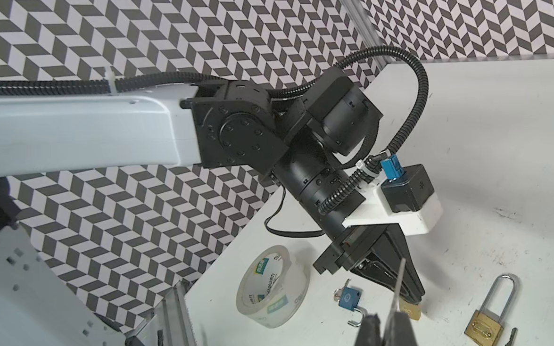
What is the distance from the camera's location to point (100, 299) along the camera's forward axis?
77.7 centimetres

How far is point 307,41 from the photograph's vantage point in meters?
0.790

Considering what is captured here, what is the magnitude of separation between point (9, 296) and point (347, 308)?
33.0cm

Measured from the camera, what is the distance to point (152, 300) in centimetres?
81.3

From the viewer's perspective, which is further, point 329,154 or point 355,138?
point 329,154

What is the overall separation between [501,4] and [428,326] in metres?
0.507

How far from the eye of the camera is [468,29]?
1.781 feet

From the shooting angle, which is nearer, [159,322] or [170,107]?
[170,107]

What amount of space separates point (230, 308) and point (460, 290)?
1.362ft

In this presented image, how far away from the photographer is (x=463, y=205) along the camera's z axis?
372mm

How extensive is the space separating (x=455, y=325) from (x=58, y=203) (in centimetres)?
69.7

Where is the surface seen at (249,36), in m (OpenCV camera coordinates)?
(-0.051, -0.286, 0.744)

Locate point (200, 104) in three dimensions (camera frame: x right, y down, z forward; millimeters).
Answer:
(-55, -51, 279)

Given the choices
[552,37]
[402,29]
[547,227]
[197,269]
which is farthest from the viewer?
[197,269]

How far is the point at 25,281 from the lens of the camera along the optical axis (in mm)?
393

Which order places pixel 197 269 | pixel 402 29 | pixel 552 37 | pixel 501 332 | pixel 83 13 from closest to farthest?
pixel 501 332 < pixel 552 37 < pixel 83 13 < pixel 402 29 < pixel 197 269

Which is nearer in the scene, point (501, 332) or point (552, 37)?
point (501, 332)

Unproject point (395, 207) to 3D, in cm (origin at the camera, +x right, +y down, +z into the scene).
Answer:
(9.8, 2.7, 24.5)

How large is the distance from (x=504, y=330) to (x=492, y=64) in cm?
45.2

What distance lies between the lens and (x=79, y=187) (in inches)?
28.26

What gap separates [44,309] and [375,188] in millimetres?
353

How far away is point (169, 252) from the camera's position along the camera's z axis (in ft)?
2.626

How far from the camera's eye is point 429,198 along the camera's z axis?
0.235 m
